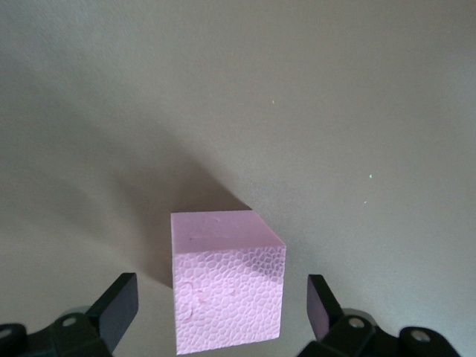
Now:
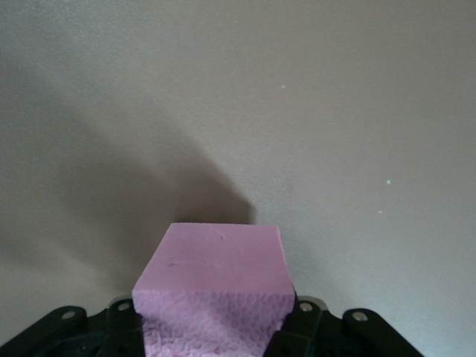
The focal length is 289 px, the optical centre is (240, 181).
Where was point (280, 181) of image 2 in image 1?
[276, 179]
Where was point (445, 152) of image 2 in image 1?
[420, 148]
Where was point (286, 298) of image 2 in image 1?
moved
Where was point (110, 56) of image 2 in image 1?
[135, 87]
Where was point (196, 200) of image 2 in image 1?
[207, 197]
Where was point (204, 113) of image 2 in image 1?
[210, 127]
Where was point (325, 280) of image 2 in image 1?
[320, 262]
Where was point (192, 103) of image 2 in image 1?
[200, 120]
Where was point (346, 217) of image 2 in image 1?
[335, 208]
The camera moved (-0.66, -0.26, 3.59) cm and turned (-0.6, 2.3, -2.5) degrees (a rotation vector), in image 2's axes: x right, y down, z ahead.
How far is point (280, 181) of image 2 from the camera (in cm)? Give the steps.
In image 1: (276, 179)
Lens distortion: small
Without the rotation = (276, 179) rotated by (0.6, -2.3, 2.5) degrees = (264, 177)
Parallax in x = 264 - 280 = -16 px
Pixels from centre = 264 - 240 = 24 px
Depth = (focal length * move right - pixels from centre * move ahead) / parallax = (289 * (-0.66) - 24 * 3.59) / (-16) = (-190.74 - 86.16) / (-16) = -276.9 / (-16) = 17.3 cm
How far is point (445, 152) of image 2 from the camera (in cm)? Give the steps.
In image 1: (420, 148)
Lens distortion: small
Without the rotation = (420, 148) rotated by (0.6, -2.3, 2.5) degrees = (406, 153)
Parallax in x = 406 - 445 = -39 px
Pixels from centre = 406 - 240 = 166 px
Depth = (focal length * move right - pixels from centre * move ahead) / parallax = (289 * (-0.66) - 166 * 3.59) / (-39) = (-190.74 - 595.94) / (-39) = -786.68 / (-39) = 20.2 cm
